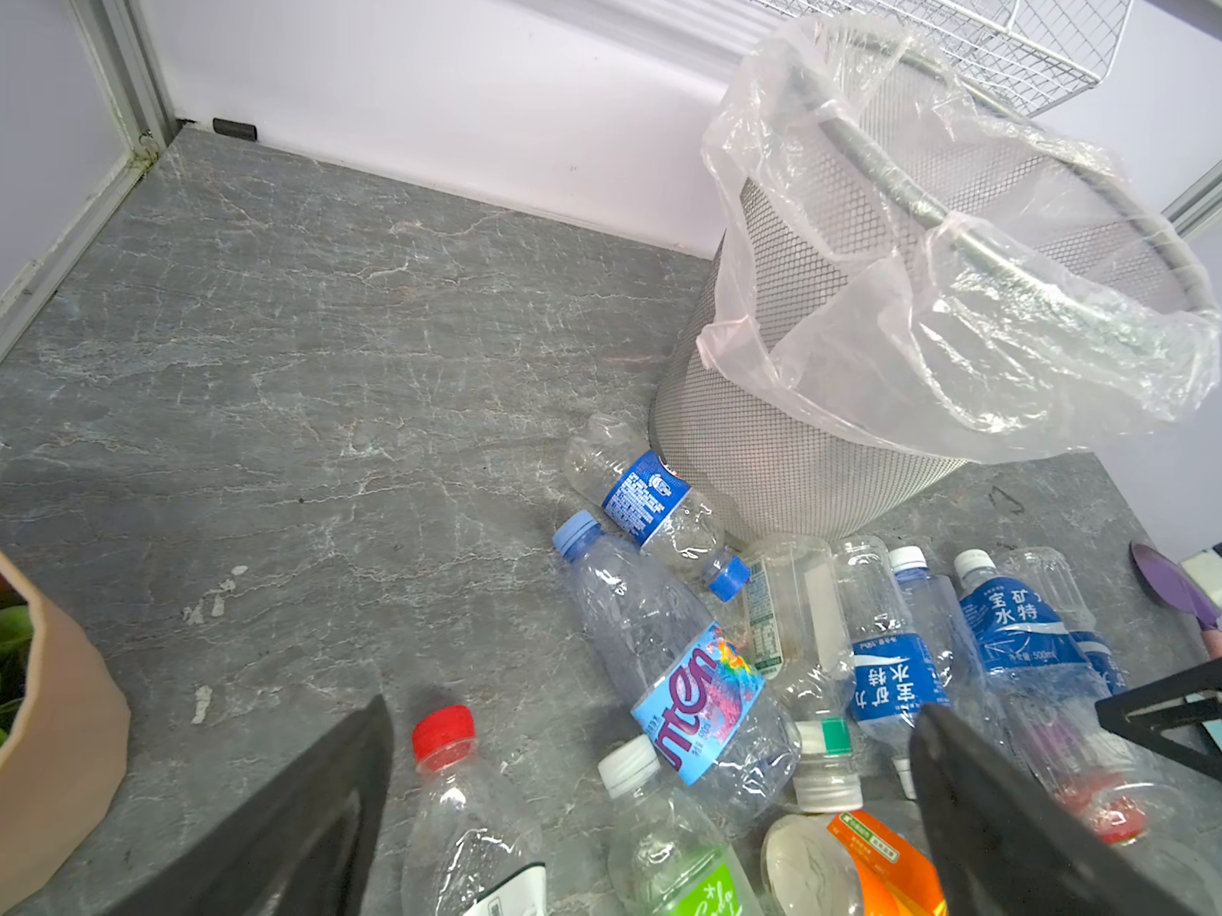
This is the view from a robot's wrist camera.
the multicoloured label located at (692, 710) actual length (inches): 3.0
camera depth of the multicoloured label located at (692, 710) (inches): 11.9
the orange label located at (879, 849) z distance from camera (inches): 12.0
